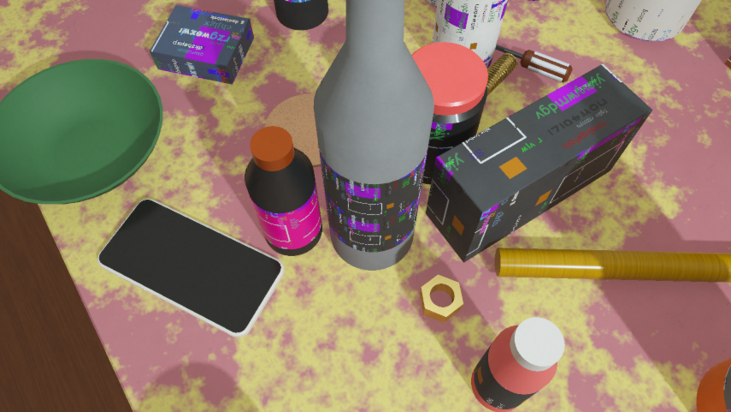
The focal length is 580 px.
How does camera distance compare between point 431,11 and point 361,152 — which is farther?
point 431,11

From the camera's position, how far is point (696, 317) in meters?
0.489

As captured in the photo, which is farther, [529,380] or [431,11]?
[431,11]

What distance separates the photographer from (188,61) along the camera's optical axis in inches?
23.32

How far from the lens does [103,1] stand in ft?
2.194

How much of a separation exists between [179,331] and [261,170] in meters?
0.167

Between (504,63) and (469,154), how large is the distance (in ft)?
0.603

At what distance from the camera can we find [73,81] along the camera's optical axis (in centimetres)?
57.9

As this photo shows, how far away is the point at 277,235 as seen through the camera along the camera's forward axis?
480 millimetres

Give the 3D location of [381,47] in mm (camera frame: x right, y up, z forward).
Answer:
(8, 82, 300)

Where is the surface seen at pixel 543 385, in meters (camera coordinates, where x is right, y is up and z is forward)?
(0.115, -0.115, 0.375)

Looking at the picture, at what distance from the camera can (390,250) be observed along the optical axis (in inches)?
18.86

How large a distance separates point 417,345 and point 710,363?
23.7 centimetres

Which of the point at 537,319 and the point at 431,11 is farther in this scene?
the point at 431,11

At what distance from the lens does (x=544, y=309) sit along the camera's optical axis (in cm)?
49.3

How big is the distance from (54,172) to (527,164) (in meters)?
0.436

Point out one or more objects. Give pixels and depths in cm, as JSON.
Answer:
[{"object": "box", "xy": [203, 44], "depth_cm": 59.8}, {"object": "phone", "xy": [192, 266], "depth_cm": 50.4}, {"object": "screwdriver", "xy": [541, 64], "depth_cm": 59.8}, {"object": "nut", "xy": [445, 287], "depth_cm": 49.2}]

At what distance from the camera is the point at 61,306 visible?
136.9cm
